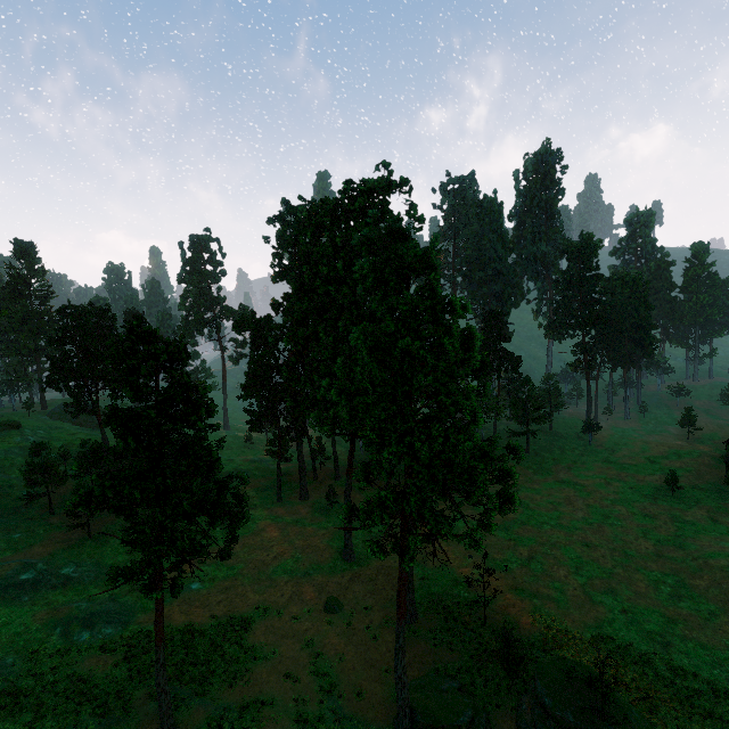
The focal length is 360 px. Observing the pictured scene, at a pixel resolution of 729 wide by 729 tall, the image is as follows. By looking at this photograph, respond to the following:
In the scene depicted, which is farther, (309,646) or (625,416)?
(625,416)

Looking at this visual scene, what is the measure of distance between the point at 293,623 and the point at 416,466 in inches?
851

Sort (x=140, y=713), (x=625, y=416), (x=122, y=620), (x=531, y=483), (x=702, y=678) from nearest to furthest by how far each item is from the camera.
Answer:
(x=140, y=713), (x=702, y=678), (x=122, y=620), (x=531, y=483), (x=625, y=416)

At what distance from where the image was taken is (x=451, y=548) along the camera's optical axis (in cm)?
4044

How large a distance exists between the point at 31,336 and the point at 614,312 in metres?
112

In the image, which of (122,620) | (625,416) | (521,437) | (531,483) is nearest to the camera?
(122,620)

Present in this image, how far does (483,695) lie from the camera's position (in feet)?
80.4

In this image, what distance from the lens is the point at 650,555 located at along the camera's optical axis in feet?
123

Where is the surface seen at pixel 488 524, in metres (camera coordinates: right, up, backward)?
(6.02, -7.79, -17.75)

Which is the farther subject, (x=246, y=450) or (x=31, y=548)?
(x=246, y=450)

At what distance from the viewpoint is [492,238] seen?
259 ft

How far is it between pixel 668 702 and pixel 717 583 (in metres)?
14.9

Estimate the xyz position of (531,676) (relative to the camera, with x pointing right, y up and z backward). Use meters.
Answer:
(11.66, -21.77, -25.47)

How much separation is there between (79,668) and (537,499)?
167 feet

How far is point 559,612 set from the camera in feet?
102

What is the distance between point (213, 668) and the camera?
26.0 m

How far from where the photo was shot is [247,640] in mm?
28688

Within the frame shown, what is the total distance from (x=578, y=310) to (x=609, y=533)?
45.7m

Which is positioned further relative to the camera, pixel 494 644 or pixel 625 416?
pixel 625 416

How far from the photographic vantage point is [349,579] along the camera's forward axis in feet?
118

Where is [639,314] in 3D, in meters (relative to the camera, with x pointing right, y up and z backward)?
(54.71, 9.86, -72.50)

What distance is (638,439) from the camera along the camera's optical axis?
224ft

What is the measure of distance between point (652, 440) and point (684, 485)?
18365 millimetres
